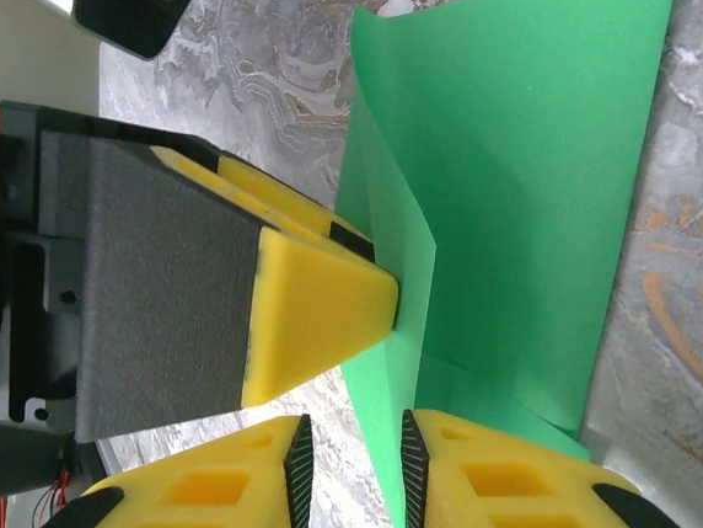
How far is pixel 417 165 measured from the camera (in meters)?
0.14

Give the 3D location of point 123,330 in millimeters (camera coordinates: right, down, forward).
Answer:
(-43, 13, 91)

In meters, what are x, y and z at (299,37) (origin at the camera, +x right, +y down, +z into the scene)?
(-0.021, -0.090, 0.187)

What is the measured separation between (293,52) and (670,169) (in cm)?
14.6

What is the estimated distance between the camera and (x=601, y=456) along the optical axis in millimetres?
99

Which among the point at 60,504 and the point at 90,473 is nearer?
the point at 90,473

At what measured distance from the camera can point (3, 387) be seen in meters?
0.10

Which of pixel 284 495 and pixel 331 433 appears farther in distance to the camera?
pixel 331 433

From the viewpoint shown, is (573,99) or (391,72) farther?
(391,72)

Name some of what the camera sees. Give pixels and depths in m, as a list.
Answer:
- paper (510, 179): 0.116 m

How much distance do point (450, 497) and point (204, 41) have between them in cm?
26.2

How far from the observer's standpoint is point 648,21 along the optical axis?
9.3 cm

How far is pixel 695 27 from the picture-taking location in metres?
0.09

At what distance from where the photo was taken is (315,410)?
0.17 m

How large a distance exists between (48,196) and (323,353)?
6.3 cm

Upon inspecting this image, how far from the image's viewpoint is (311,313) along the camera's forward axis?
0.10 meters

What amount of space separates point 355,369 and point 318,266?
7.0cm

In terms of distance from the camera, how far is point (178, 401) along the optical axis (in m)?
0.09
